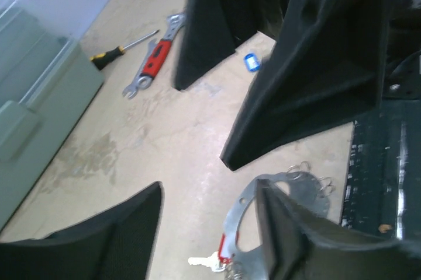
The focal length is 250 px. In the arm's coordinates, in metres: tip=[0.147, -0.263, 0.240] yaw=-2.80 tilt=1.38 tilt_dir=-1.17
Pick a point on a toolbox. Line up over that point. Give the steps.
Toolbox: at (9, 117)
Spot straight below the gripper: (265, 242)
Error right in the image ~ -0.376 m
Error up in the image ~ 0.178 m
Image right, in the arm's axes = (cos(yaw), sin(yaw)) = (cos(-2.80), sin(-2.80)) = (-0.942, -0.335)
Image up, in the arm's axes = (-sin(yaw), cos(yaw)) = (0.335, -0.942)
Move = error right * image right + error up * image up = -0.376 * (-0.942, -0.335) + 0.178 * (0.335, -0.942) = (0.414, -0.042) m
Target = tip + move = (0.147, -0.263) + (0.414, -0.042) = (0.561, -0.305) m
Length of the move = sqrt(0.414**2 + (-0.042)**2) = 0.416 m
Lined up to begin with (within 0.02 m)? 0.416 >= 0.02, so no
